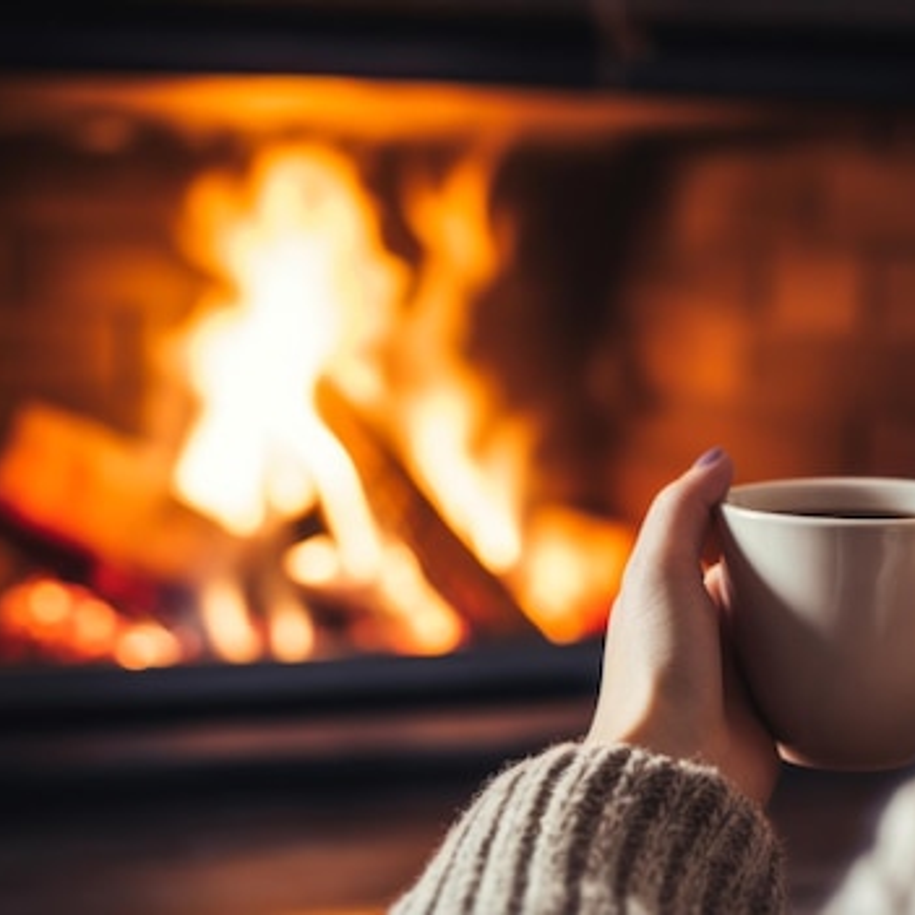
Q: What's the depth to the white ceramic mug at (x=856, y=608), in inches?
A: about 27 in
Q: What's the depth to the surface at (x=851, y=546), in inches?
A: about 27 in
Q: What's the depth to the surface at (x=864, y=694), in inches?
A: about 28 in
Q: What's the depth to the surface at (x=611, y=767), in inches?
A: about 25 in
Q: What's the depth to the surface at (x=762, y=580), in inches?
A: about 28 in
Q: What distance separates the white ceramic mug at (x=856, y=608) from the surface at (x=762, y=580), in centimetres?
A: about 3 cm
